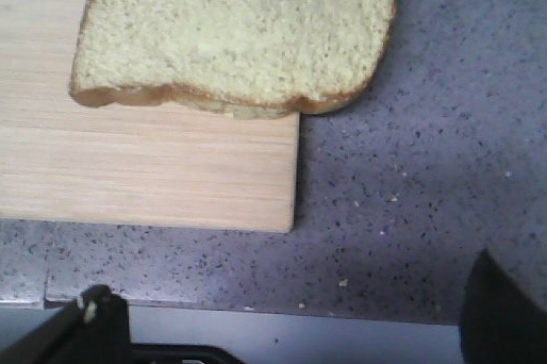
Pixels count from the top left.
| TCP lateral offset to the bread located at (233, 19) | Left by 1.0 inches. |
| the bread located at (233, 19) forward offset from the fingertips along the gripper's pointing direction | 6.1 inches. |
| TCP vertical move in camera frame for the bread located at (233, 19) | Up. |
